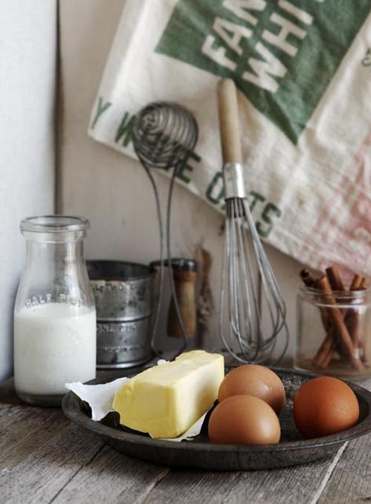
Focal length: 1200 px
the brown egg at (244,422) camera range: 79.5cm.
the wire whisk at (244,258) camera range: 106.6cm.
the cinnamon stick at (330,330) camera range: 102.6cm.
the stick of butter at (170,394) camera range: 82.4cm.
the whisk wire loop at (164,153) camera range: 107.0cm.
